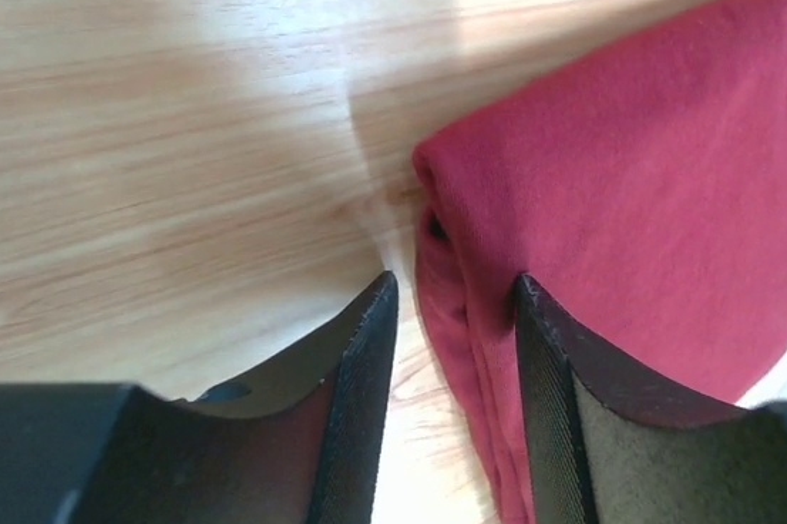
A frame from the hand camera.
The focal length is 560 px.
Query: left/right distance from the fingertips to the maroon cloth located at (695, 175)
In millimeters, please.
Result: Right 80 mm.
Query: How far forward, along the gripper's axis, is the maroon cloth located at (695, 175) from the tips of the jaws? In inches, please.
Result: ~1.9 in.
